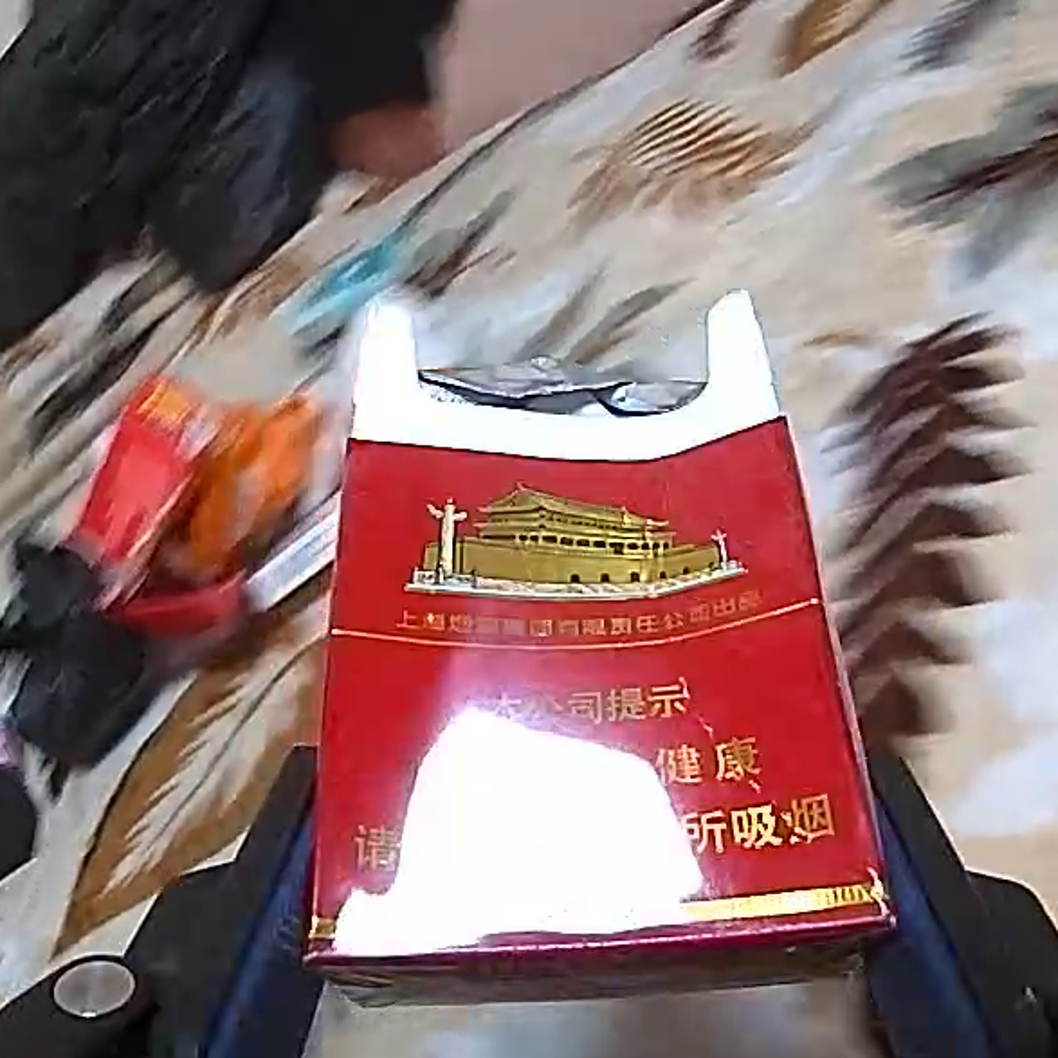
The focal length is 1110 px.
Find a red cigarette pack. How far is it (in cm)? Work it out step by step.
Location: (586, 687)
Edge pixels: (324, 652), (834, 636)
Size in pixels = sqrt((834 - 324)**2 + (652 - 636)**2) = 510 px
Real size ~ 5.3 cm
Distance = focal length * real size / size in pixels = 1110 * 5.3 / 510 = 11.5 cm
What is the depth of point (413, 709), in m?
0.11
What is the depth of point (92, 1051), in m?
0.07
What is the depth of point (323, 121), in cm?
81.6
